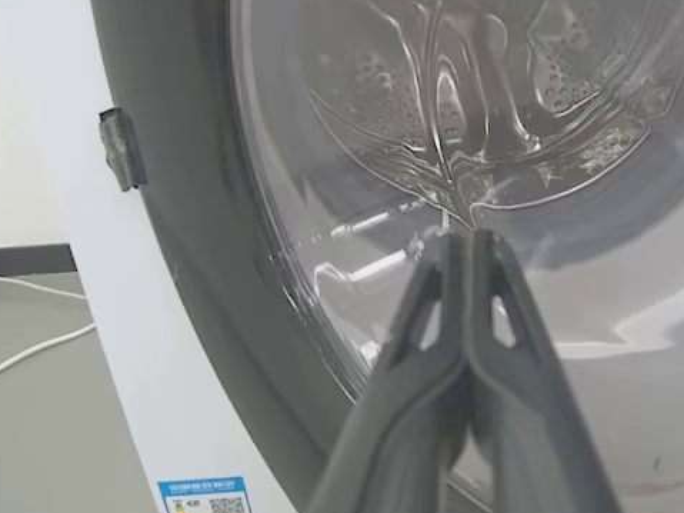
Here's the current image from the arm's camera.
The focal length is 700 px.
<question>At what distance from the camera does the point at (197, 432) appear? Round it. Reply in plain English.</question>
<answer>Approximately 60 cm.</answer>
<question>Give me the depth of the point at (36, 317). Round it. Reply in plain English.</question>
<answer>Maybe 115 cm.</answer>
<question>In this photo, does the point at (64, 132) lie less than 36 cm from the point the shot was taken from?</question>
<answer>No.</answer>
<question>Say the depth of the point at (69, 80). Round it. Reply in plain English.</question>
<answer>Depth: 45 cm.</answer>
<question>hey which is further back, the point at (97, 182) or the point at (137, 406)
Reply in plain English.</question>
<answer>The point at (137, 406), I'd say.</answer>
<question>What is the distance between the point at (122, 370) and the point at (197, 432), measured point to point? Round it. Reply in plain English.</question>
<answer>Around 8 cm.</answer>
